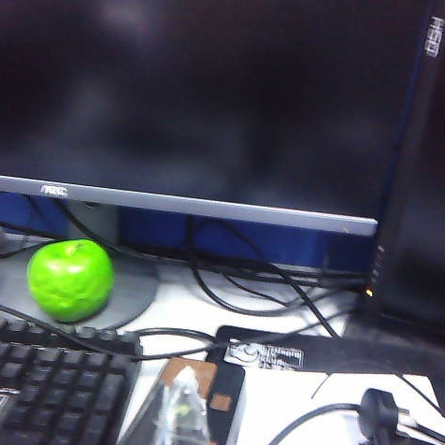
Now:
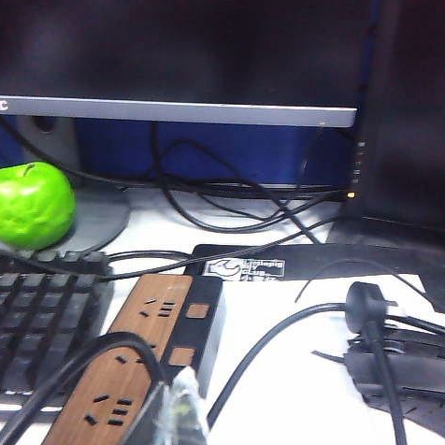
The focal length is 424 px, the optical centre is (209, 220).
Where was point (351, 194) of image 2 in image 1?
[368, 292]
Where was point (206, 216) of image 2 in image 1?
[229, 295]
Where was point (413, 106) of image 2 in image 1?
[429, 221]
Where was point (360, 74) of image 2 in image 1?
[380, 190]
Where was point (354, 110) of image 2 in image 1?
[376, 223]
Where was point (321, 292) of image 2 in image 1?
[336, 391]
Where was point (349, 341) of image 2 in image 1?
[360, 444]
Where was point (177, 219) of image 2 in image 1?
[202, 296]
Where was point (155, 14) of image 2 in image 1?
[203, 129]
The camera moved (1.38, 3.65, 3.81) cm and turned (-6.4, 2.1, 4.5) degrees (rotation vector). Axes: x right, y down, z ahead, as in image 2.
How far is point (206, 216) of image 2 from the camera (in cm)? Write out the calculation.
Match in image 1: (229, 295)
Lens distortion: small
Corrected for the turn = (229, 295) rotated by (6.4, -2.1, -4.5) degrees = (217, 246)
Disparity in y = 246 − 216 = 30 px
Pixels from centre = 246 − 220 = 26 px
Depth = (focal length × move down − pixels from centre × move ahead) ÷ disparity = (424 × 3.65 − 26 × 3.81) ÷ 30 = (1547.6 − 99.06) ÷ 30 = 1448.54 ÷ 30 = 48.3 cm
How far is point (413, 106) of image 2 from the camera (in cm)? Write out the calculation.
Match in image 1: (429, 221)
Lens distortion: small
Corrected for the turn = (429, 221) rotated by (6.4, -2.1, -4.5) degrees = (409, 157)
Disparity in y = 157 − 106 = 51 px
Pixels from centre = 157 − 220 = -63 px
Depth = (focal length × move down − pixels from centre × move ahead) ÷ disparity = (424 × 3.65 − (-63) × 3.81) ÷ 51 = (1547.6 − (-240.03)) ÷ 51 = 1787.63 ÷ 51 = 35.1 cm
